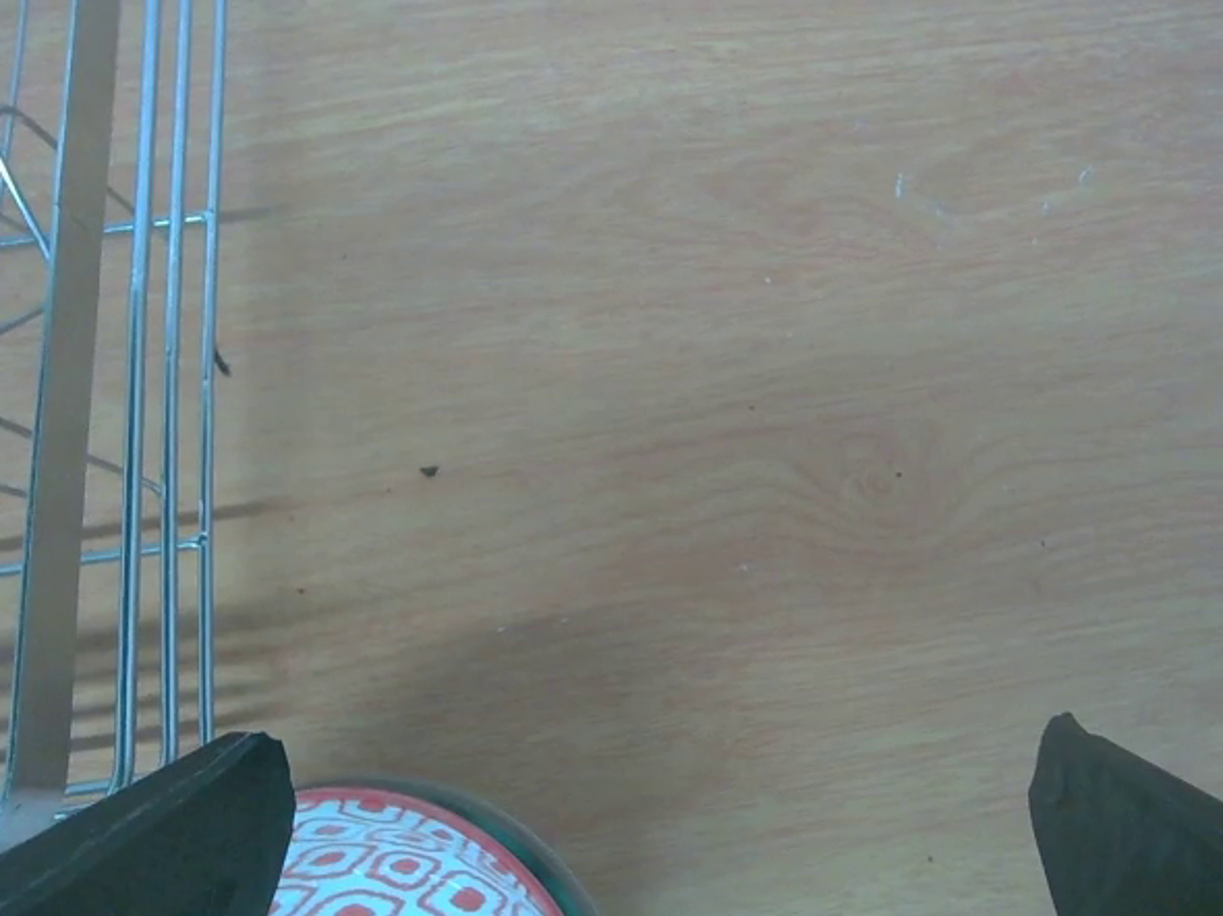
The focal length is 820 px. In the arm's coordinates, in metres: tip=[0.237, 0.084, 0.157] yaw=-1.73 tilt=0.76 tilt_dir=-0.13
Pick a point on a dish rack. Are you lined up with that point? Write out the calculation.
Dish rack: pixel (86, 599)
Spot straight below the gripper: (677, 762)
Gap right in the image ~ -0.185 m
Gap up in the image ~ 0.046 m
Image right, in the arm's axes = (cos(yaw), sin(yaw)) = (cos(-1.73), sin(-1.73)) = (-0.159, -0.987)
Image up, in the arm's axes = (-sin(yaw), cos(yaw)) = (0.987, -0.159)
Move = gap right * image right + gap up * image up = -0.185 * (-0.159, -0.987) + 0.046 * (0.987, -0.159) = (0.075, 0.175) m
Target = tip + move = (0.237, 0.084) + (0.075, 0.175) = (0.312, 0.259) m
Distance to move = sqrt(0.075**2 + 0.175**2) = 0.190 m
Lined up (within 0.02 m)? 0.190 >= 0.02, so no
